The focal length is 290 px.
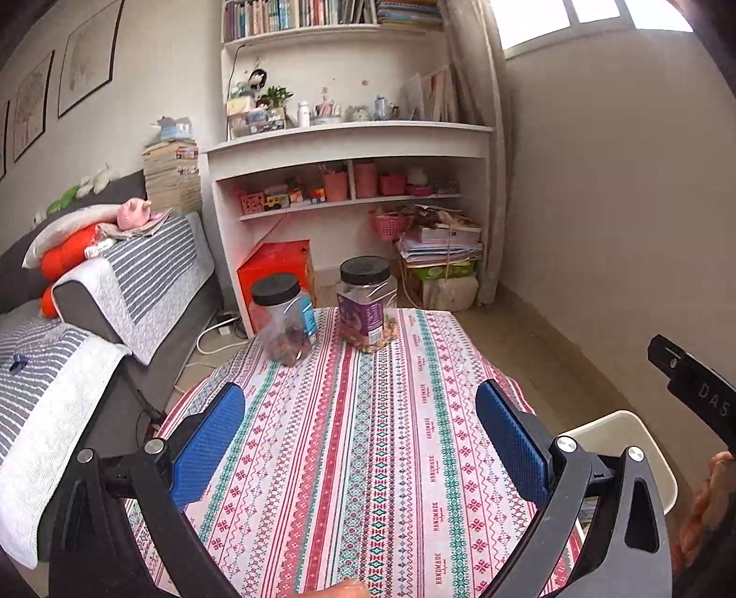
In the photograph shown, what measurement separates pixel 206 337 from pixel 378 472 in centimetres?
100.7

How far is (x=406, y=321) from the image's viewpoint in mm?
630

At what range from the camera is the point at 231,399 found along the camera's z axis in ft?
0.31

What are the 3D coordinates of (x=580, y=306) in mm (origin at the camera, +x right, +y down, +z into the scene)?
(662, 20, 714)

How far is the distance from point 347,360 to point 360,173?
844 mm

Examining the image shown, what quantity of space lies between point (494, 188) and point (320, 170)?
69.5cm

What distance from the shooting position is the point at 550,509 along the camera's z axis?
0.04 metres

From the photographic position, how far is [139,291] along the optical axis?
63.1cm

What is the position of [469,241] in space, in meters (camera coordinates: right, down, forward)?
(0.390, -0.222, 1.045)

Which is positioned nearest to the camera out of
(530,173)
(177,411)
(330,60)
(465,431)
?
(465,431)

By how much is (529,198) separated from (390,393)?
34.53 inches

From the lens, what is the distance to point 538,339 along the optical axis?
0.92 m

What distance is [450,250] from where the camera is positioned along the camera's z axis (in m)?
1.04

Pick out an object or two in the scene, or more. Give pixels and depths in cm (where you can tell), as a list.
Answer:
- patterned tablecloth (367, 417): 41.4 cm
- striped sofa (110, 295)
- red box (278, 267)

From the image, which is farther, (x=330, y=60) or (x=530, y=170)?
(x=330, y=60)

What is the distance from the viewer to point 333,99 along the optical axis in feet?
3.47

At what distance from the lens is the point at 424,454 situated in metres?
0.34

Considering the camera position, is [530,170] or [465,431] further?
[530,170]
